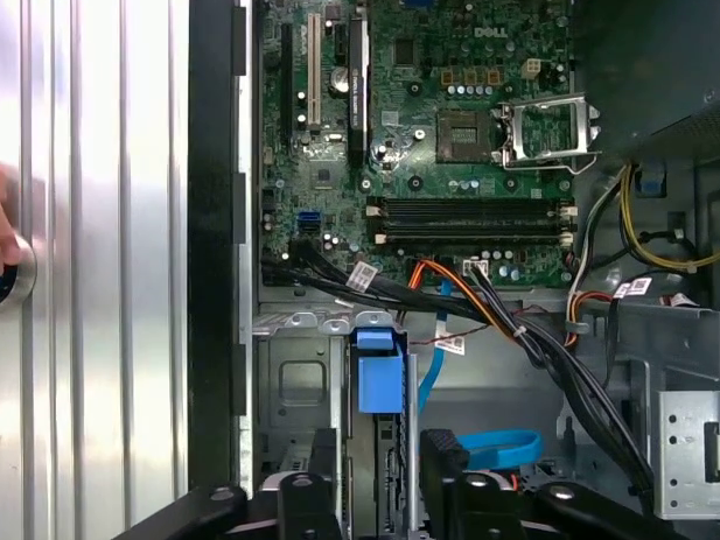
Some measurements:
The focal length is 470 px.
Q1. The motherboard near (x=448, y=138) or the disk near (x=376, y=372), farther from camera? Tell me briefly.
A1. The farther one is the motherboard.

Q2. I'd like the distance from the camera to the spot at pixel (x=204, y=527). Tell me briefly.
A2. I'd estimate 3.7 in.

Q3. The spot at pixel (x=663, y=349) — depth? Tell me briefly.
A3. 10.5 in.

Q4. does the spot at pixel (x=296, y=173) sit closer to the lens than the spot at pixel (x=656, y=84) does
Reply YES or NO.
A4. NO

